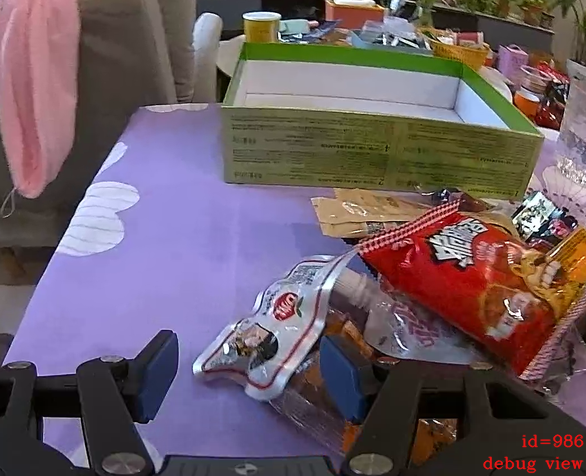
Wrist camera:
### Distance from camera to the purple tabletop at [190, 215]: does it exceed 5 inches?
yes

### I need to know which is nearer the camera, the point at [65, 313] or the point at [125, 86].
the point at [65, 313]

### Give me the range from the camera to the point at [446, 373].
3.7 inches

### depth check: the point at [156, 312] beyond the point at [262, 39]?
no

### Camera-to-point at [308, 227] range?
12.2 inches

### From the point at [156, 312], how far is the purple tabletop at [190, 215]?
3.8 inches

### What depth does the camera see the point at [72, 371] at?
7.9 inches

